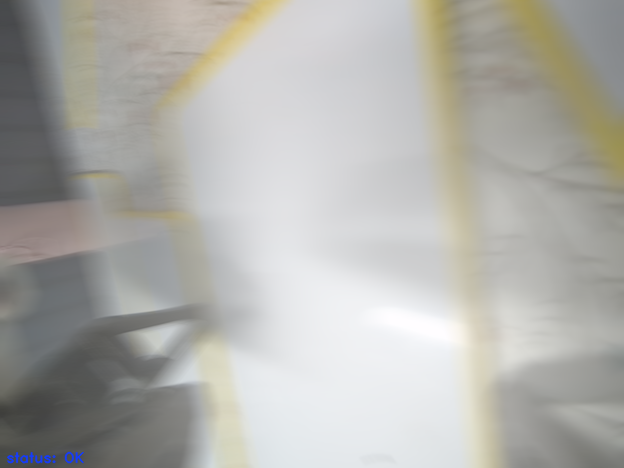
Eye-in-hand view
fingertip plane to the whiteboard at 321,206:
2.4 inches
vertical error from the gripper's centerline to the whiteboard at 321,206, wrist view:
1.6 inches up
